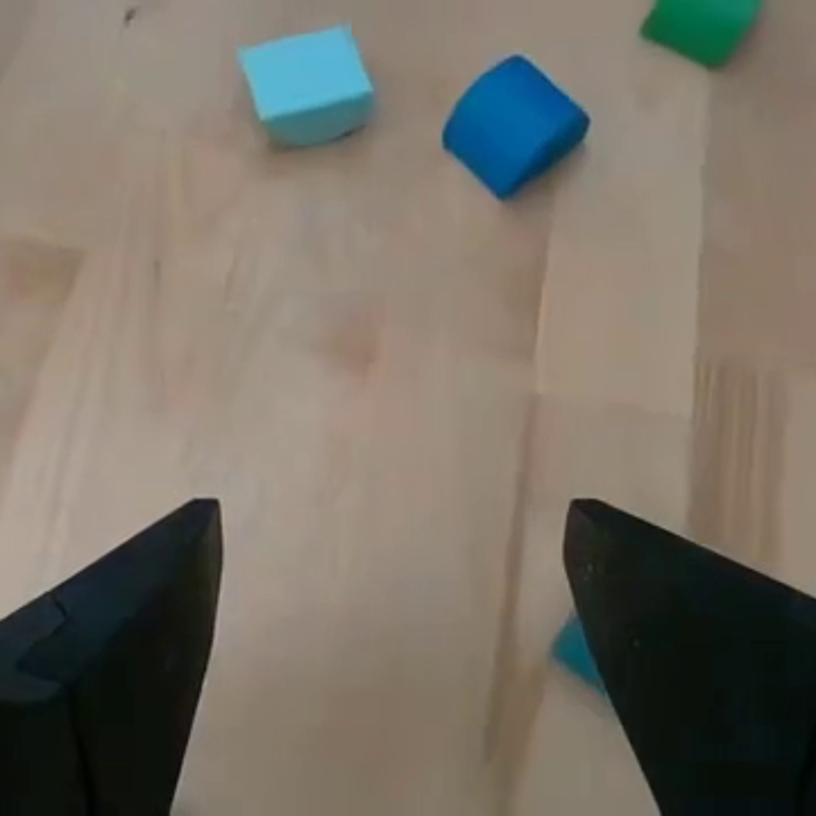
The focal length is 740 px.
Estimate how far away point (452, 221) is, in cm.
22.8
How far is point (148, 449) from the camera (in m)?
0.21
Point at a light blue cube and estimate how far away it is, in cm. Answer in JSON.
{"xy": [309, 85], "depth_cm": 22.5}
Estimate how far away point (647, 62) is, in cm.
24.7
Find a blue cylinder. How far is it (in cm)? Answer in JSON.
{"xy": [517, 123], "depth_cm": 21.8}
